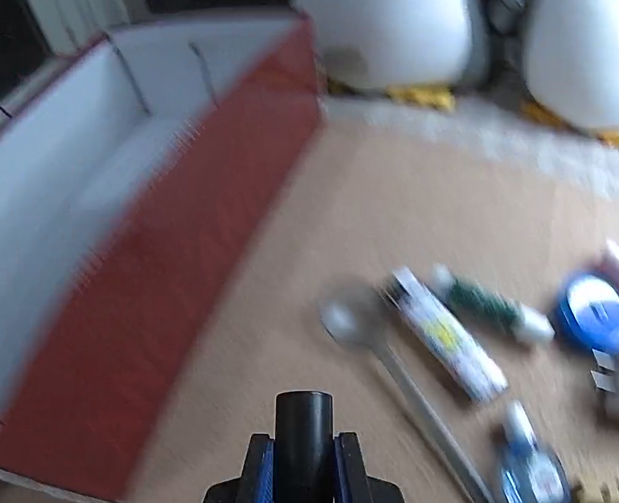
Question: Camera distance of the clothespin seen at <614, 494>? I need it in cm. Tell me briefly.
Answer: Looks like 14.8 cm.

Question: I want the one farther from the camera, the dropper bottle seen at <533, 473> or the green tube seen at <498, 307>. Answer in a sentence.
Answer: The green tube is farther.

Question: Tell me the distance from the viewpoint to the surface at <473, 423>. I need it in cm. Answer in a sentence.
Answer: The depth is 19.4 cm.

Question: Give the depth of the spoon seen at <399, 374> relative to the camera. I need it in cm. Tell me briefly.
Answer: About 21.1 cm from the camera.

Question: Estimate the camera's range to the surface at <376, 425>. I need it in cm. Answer in a sentence.
Answer: The surface at <376, 425> sits about 19.9 cm away.

Question: Can you tell me which is farther away, the red box seen at <153, 283> or the lighter seen at <449, 342>? Answer in a sentence.
Answer: The lighter is deeper.

